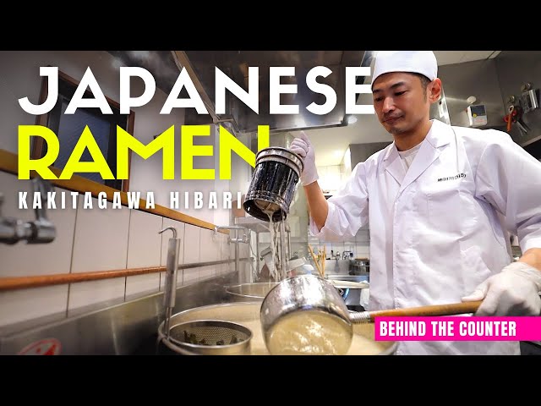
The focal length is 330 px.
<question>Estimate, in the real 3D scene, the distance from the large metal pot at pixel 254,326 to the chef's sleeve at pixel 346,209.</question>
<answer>48.7 cm</answer>
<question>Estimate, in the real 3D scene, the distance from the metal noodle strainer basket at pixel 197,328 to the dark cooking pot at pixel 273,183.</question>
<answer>32.9 cm</answer>
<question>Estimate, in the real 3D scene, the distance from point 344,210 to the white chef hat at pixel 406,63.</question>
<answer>46.0 cm</answer>
